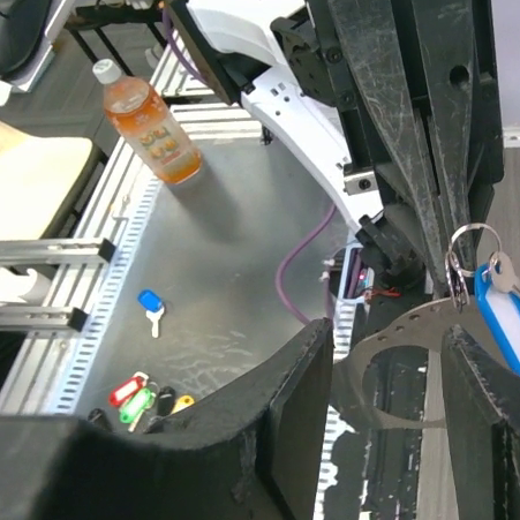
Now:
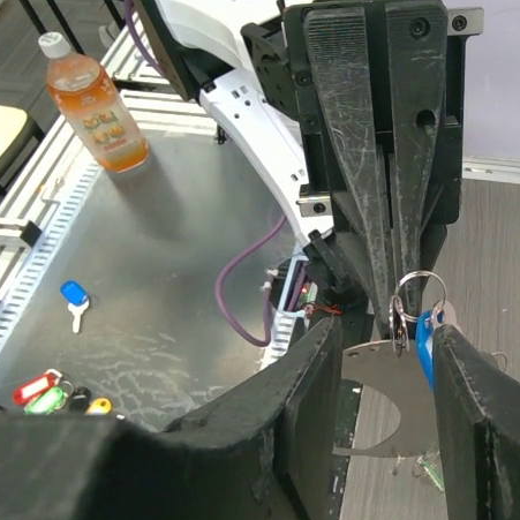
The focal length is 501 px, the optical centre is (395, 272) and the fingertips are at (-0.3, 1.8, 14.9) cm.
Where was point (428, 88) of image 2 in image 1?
[457, 43]
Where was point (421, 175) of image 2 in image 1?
[461, 132]
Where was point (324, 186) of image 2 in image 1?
[367, 160]
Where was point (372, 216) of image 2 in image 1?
[417, 178]
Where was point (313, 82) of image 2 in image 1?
[343, 56]
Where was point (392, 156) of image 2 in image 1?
[430, 117]
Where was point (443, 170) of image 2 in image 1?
[483, 128]
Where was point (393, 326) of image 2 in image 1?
[451, 283]
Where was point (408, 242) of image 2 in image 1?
[456, 199]
